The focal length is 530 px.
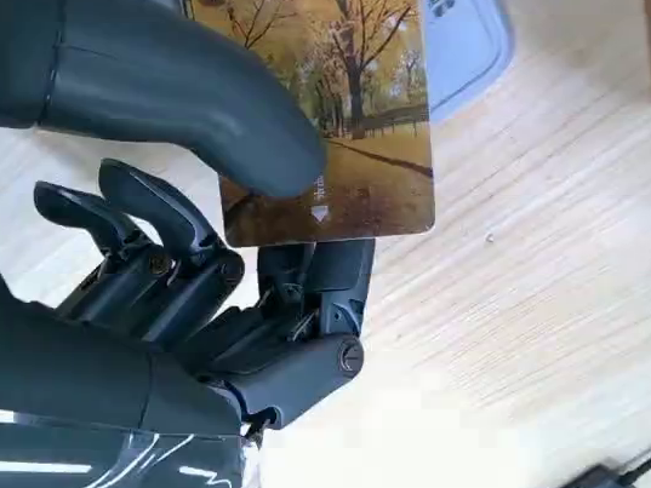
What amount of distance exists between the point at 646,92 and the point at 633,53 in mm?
18

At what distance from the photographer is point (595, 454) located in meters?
0.368

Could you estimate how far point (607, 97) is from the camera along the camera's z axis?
0.195 meters

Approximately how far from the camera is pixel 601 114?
0.653 ft

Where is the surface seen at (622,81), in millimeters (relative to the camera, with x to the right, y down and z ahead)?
(109, -59, 192)

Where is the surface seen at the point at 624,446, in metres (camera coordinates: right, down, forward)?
(0.209, 0.141, 0.369)

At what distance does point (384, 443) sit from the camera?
0.310 metres

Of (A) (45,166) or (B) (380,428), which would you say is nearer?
(A) (45,166)

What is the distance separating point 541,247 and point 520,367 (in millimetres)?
85

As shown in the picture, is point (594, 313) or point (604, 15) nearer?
point (604, 15)

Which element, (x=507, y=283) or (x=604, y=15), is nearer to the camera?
(x=604, y=15)

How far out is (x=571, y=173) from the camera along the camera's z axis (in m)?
0.213

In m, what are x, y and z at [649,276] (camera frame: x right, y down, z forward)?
(0.160, 0.016, 0.261)

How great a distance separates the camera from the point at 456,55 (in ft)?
0.498

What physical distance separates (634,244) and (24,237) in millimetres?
264

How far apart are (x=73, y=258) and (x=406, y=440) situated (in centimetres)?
21.2

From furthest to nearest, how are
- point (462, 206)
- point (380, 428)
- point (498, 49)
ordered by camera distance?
point (380, 428) > point (462, 206) > point (498, 49)

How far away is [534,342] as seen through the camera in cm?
27.6

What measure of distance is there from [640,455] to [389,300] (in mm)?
276

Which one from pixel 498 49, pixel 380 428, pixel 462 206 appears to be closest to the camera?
pixel 498 49

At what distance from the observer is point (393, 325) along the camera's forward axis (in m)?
0.246

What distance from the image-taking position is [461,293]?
243 mm

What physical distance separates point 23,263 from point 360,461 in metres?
0.219
